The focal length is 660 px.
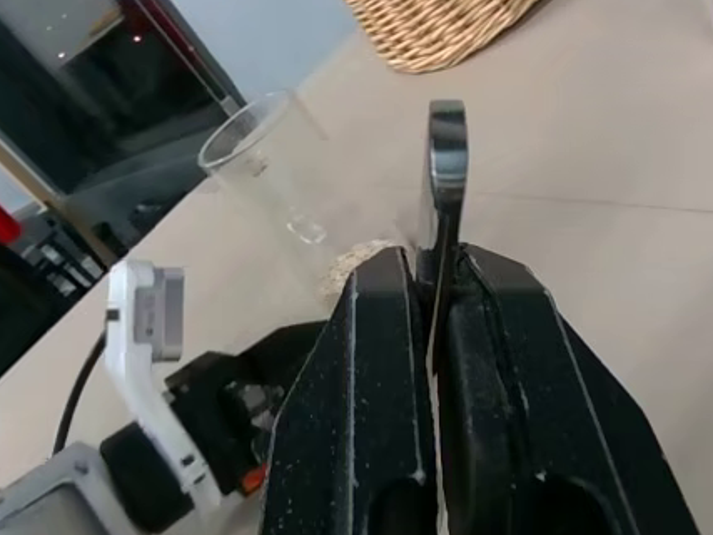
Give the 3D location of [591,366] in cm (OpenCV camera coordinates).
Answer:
(2.4, 1.0, 6.8)

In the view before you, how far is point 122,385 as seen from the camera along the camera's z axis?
10.96 inches

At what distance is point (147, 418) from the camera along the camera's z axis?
0.280 m

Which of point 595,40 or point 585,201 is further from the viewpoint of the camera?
point 595,40

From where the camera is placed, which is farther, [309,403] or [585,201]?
[585,201]

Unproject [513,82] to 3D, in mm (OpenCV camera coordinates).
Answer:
(113, -133, 467)

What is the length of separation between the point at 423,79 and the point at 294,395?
0.533m

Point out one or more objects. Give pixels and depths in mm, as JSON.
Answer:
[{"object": "slim silver spoon", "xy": [448, 178], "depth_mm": 68}]

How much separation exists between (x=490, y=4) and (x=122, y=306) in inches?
14.59

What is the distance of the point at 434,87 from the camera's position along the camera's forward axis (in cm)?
54.1

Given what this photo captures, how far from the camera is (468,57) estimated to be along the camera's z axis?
21.33 inches

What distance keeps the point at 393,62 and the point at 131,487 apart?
0.431 meters

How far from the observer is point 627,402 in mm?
65

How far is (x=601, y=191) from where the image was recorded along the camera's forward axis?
338mm

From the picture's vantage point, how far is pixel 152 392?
0.925ft

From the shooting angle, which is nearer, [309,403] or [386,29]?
[309,403]

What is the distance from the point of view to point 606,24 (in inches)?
17.60
